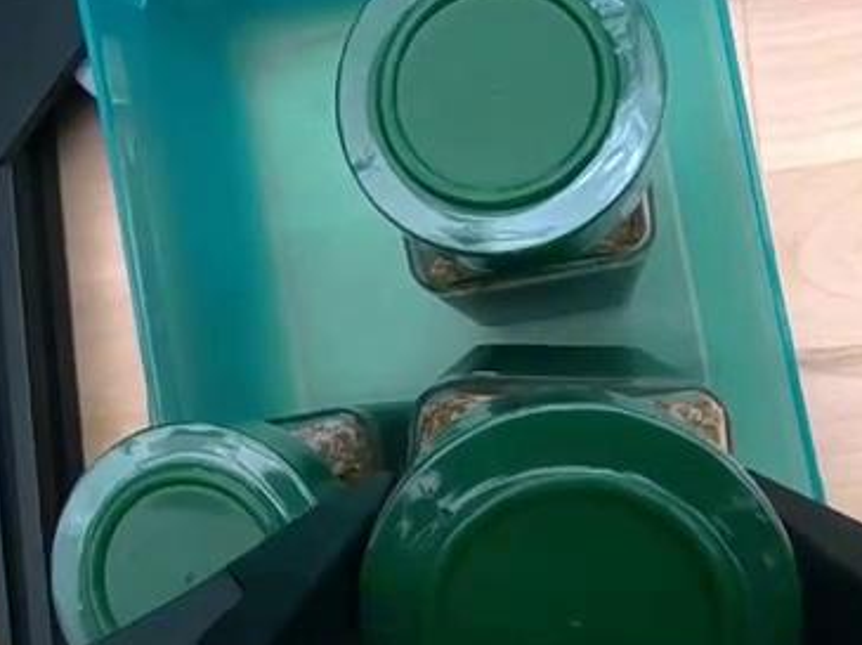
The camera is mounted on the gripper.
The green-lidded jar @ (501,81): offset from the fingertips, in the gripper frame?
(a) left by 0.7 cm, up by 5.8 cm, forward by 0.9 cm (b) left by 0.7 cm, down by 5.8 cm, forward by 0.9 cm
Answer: (a) left by 0.7 cm, up by 5.8 cm, forward by 0.9 cm
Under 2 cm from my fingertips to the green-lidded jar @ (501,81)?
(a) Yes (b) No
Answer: (b) No
